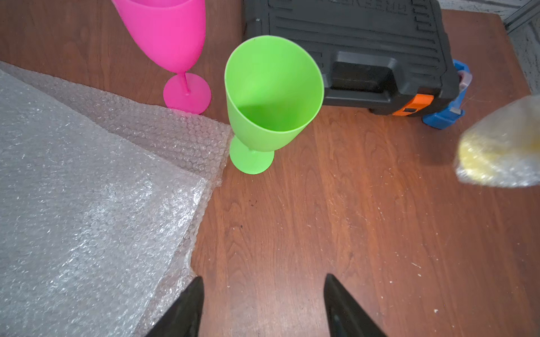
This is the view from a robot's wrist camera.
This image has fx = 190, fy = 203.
> How far forward until the jaws are level with the bubble wrap located at (188,139), in centimeters?
About 22 centimetres.
> lateral offset of the bubble wrap located at (188,139) from the gripper fingers, in centimeters?
I'd say 12 centimetres to the left.
